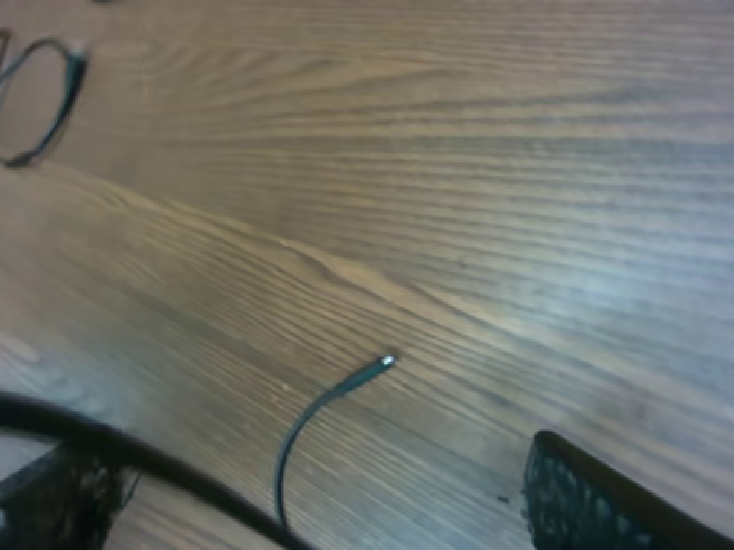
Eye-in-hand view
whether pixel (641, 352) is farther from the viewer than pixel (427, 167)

no

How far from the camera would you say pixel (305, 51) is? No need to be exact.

about 33 cm

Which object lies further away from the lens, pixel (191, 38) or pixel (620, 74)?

pixel (191, 38)

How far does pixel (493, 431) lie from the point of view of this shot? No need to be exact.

about 24 cm

